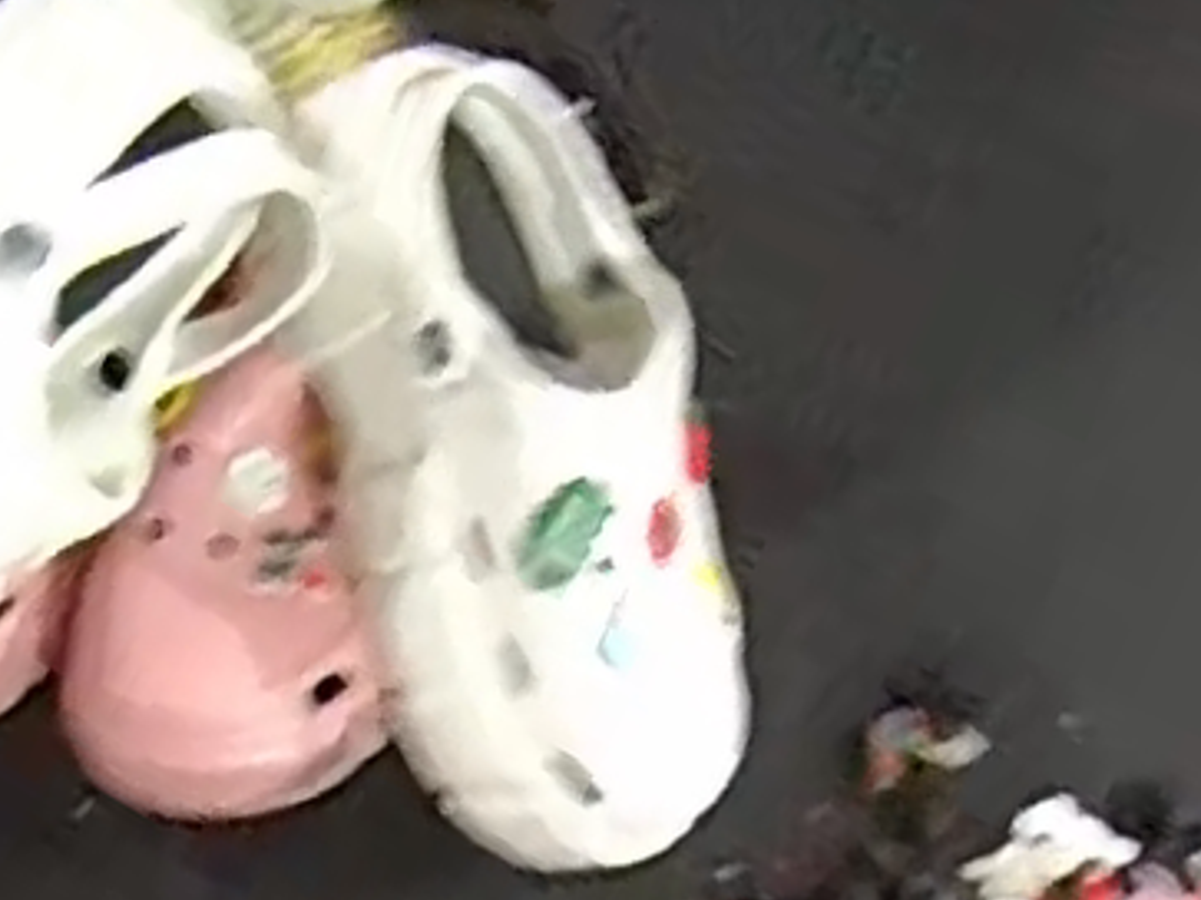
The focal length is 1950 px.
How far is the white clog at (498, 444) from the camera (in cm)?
60.2
